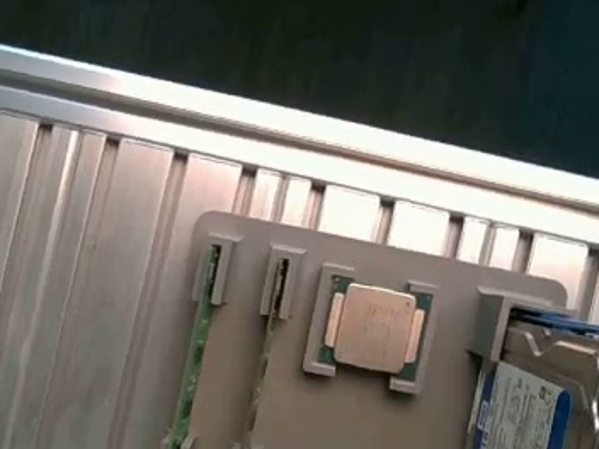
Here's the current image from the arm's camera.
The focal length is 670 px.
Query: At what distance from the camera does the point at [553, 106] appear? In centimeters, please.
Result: about 128.1 centimetres
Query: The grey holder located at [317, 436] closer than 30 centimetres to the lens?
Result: no
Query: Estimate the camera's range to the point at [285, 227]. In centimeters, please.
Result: about 37.3 centimetres
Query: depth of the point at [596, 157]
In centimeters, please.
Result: about 127.6 centimetres
